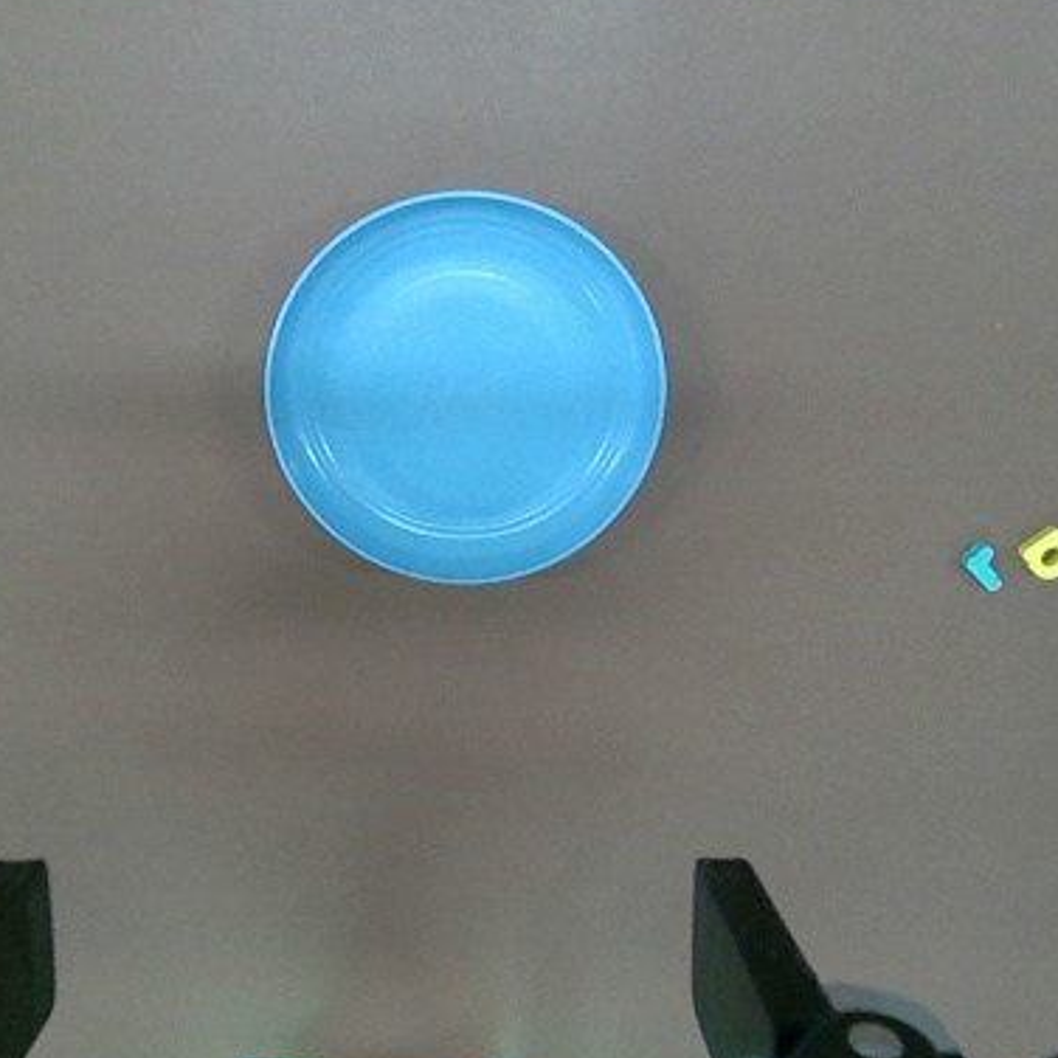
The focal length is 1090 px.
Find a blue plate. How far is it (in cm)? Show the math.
Pixel: (465, 358)
Edges: (325, 248), (604, 526)
Span in pixels = √((604 - 325)² + (526 - 248)²) = 394 px
Real span ≈ 19.6 cm
Depth = focal length × real span / span in pixels = 1090 × 19.6 / 394 = 54.2 cm
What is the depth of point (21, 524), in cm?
58.2
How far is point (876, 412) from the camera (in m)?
0.566
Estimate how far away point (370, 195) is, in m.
0.536
